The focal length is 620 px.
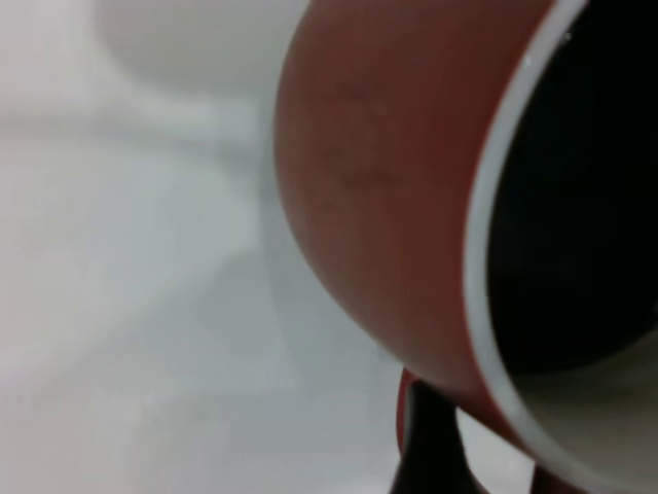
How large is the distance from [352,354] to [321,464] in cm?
3.6

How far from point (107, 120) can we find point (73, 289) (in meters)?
0.040

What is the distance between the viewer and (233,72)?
140 mm

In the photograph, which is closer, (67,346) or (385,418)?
(67,346)

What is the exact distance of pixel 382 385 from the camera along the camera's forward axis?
0.180 m

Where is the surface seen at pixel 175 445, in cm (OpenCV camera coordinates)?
(-3.9, 5.1, 16.7)

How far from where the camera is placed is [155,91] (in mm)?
136

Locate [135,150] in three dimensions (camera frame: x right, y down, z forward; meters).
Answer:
(-0.042, -0.023, 0.139)

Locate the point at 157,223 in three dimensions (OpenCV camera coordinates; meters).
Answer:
(-0.039, -0.007, 0.146)

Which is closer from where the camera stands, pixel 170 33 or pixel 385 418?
pixel 170 33

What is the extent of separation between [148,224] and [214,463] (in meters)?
0.071

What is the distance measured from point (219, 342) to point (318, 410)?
0.120 feet

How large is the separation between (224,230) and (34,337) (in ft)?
0.165

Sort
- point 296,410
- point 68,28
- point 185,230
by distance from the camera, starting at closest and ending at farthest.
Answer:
point 68,28
point 185,230
point 296,410

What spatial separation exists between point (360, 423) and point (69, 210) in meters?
0.099

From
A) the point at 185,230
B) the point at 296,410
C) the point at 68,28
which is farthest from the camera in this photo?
the point at 296,410

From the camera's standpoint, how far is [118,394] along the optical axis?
15.8 cm

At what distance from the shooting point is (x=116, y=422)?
160 mm

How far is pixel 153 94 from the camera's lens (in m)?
0.136

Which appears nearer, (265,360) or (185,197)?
(185,197)

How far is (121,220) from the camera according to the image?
144mm

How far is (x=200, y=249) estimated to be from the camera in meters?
0.151

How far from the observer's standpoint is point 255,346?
16.4cm
